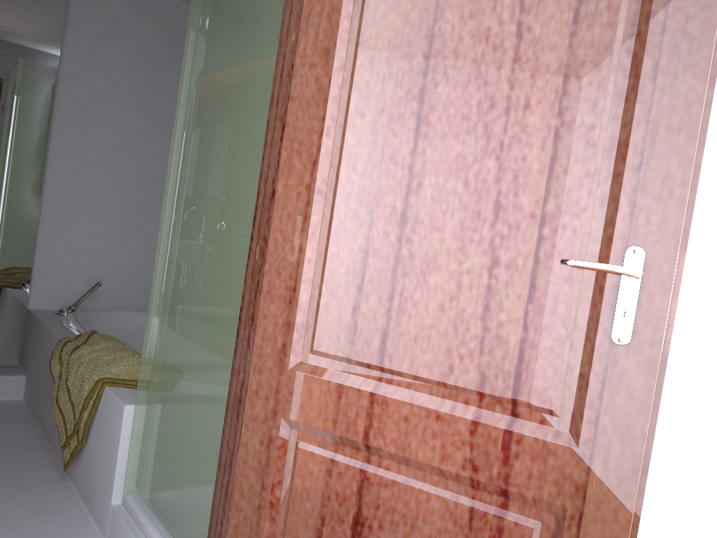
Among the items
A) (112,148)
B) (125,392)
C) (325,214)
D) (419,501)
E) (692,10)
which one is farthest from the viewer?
(112,148)

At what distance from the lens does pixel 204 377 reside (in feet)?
5.48

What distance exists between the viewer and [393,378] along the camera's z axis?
1.04 meters

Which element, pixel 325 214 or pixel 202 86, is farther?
pixel 202 86

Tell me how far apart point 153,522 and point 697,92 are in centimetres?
176

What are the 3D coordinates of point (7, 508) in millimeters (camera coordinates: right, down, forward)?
(-1195, 816, 2113)

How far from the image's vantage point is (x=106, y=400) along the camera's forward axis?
2133mm

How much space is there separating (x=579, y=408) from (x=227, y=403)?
749mm

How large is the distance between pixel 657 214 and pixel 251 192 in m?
0.98

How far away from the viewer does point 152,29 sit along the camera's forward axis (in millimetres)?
3585

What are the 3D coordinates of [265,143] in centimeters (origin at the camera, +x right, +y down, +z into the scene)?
(-20, -27, 131)

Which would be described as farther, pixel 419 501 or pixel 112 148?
pixel 112 148

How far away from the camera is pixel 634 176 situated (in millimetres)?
870

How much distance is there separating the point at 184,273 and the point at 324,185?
2.89 ft

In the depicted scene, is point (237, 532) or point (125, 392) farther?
point (125, 392)

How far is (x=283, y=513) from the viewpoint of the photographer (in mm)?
1132

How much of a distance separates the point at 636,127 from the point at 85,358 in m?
2.15

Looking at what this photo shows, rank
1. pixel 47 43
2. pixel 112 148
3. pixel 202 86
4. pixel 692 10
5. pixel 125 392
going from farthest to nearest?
pixel 112 148 → pixel 47 43 → pixel 125 392 → pixel 202 86 → pixel 692 10

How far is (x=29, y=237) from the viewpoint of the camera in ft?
10.9

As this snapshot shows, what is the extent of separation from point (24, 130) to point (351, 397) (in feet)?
9.64

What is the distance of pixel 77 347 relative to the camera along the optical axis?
8.36 ft

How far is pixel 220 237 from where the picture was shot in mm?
1670

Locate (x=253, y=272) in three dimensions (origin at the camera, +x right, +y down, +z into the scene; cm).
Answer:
(-21, 1, 124)
